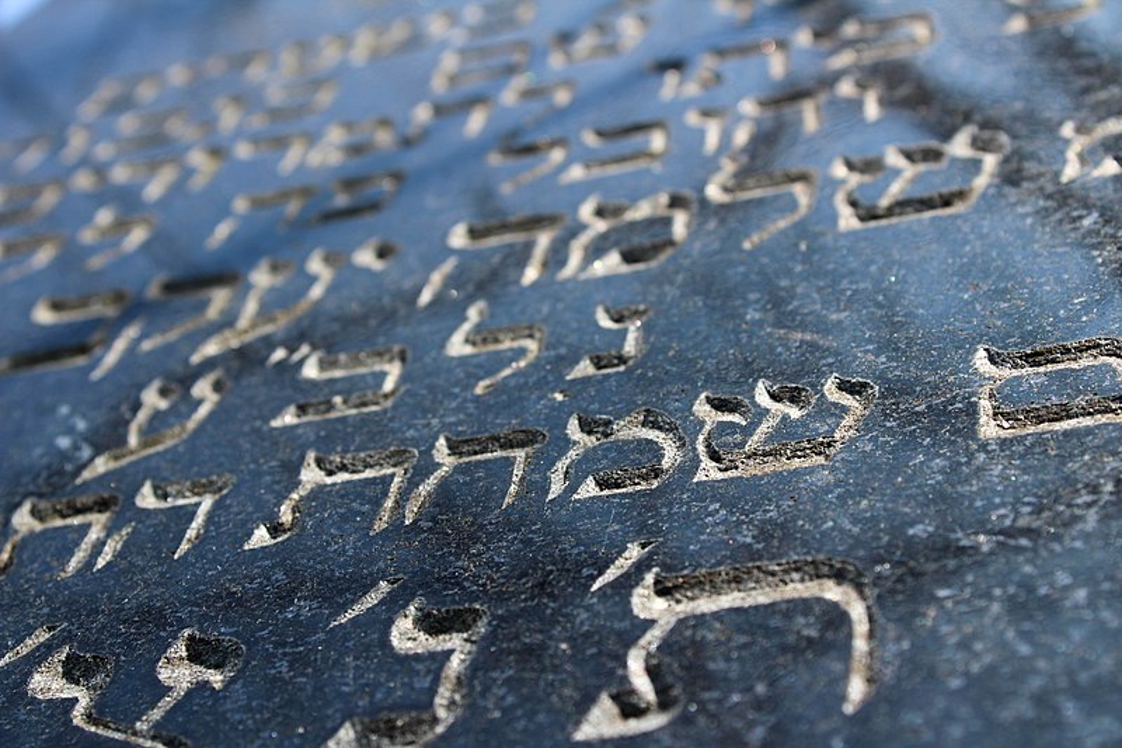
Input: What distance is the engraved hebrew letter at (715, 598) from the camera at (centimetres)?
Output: 20.4
